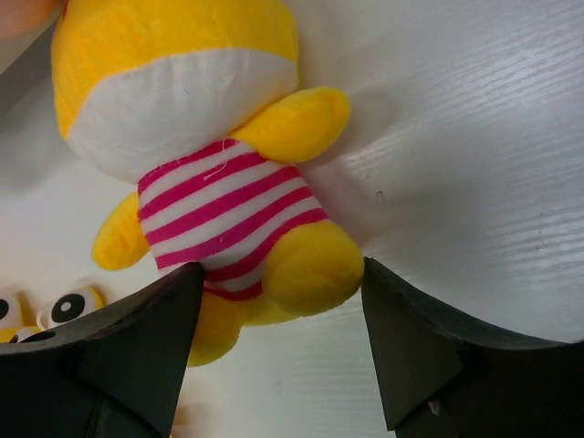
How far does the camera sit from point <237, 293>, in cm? 14 centimetres
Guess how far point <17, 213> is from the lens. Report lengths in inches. 12 inches
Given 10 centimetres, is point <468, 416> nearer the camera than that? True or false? true
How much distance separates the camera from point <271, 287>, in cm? 13 centimetres
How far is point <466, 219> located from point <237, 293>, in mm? 105 millimetres
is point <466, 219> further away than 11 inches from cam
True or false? false
